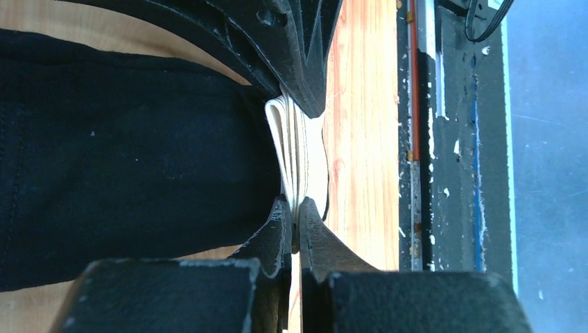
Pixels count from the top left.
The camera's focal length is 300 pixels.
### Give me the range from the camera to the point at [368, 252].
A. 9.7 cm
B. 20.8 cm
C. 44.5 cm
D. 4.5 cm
B. 20.8 cm

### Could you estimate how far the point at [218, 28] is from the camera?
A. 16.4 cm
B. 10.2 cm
B. 10.2 cm

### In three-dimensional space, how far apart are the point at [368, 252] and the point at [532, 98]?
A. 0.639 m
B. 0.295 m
B. 0.295 m

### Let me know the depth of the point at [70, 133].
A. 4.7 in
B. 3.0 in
A. 4.7 in

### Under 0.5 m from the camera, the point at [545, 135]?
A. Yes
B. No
A. Yes

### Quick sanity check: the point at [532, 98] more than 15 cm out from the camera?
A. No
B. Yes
B. Yes

